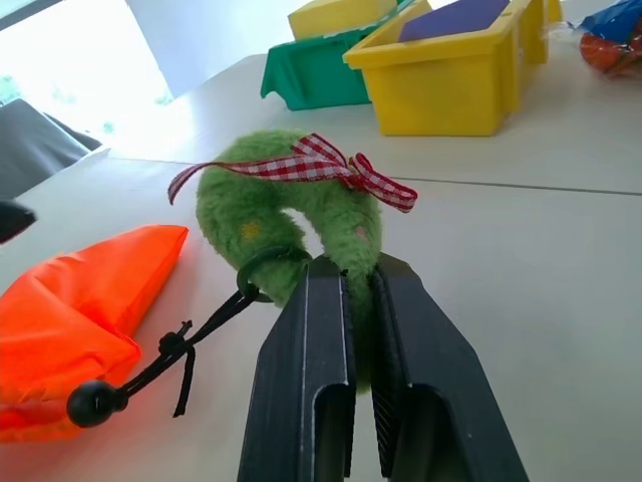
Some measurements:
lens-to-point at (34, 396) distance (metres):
0.18
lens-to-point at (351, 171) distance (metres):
0.09
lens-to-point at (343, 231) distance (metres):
0.09
